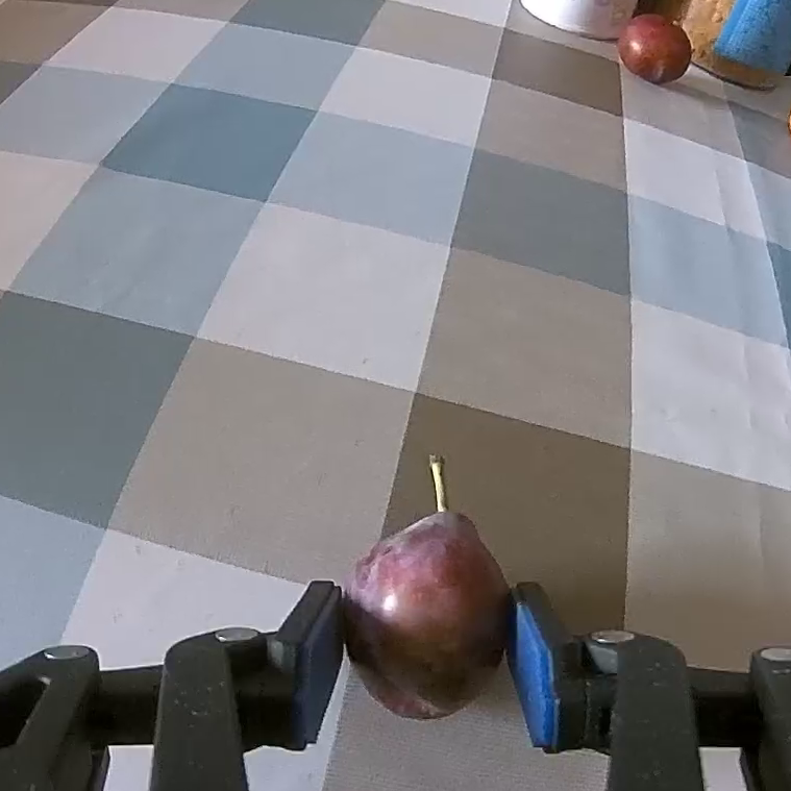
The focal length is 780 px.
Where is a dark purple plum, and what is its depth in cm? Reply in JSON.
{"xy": [426, 621], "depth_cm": 13.1}
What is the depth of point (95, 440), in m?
0.182
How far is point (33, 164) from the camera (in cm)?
23.9
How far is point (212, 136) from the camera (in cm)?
26.3
